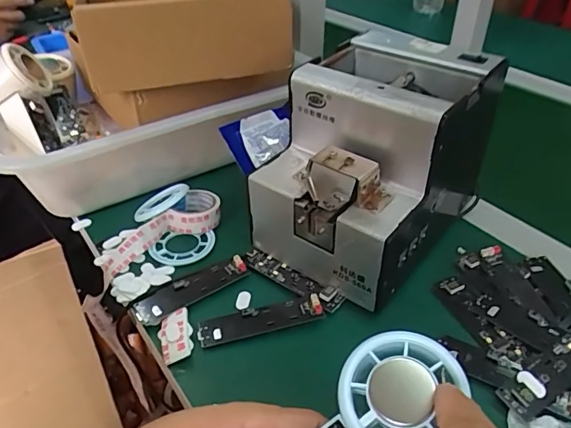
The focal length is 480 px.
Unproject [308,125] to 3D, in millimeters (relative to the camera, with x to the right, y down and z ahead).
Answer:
(18, -71, 380)

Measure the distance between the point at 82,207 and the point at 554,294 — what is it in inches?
16.33

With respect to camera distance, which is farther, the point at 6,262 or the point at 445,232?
the point at 6,262

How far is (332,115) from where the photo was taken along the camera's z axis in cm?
35.9

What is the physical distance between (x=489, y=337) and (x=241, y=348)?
0.178 metres

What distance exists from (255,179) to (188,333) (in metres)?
0.125

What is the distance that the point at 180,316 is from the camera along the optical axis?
0.356m

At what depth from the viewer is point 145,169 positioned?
1.491 feet

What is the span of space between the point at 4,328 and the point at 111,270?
50.4 cm

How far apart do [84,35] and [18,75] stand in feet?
0.391

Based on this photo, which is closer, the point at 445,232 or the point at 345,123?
the point at 345,123

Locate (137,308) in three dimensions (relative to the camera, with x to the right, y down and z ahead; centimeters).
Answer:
(-11.4, 7.3, 36.6)

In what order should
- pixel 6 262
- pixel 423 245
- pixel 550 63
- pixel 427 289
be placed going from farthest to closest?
pixel 6 262
pixel 550 63
pixel 423 245
pixel 427 289

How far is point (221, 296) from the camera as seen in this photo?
38.1 centimetres

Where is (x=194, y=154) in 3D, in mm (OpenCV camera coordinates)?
(-88, -58, 463)

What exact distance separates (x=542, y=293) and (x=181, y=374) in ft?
0.912

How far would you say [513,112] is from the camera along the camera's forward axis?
75.7 centimetres

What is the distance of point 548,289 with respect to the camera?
37.0 centimetres

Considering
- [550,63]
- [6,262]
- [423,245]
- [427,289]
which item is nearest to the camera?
[427,289]

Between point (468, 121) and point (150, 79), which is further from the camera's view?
point (150, 79)

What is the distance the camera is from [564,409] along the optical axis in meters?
0.292

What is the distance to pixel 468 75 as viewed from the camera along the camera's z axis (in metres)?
0.361

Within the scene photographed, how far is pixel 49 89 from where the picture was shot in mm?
504
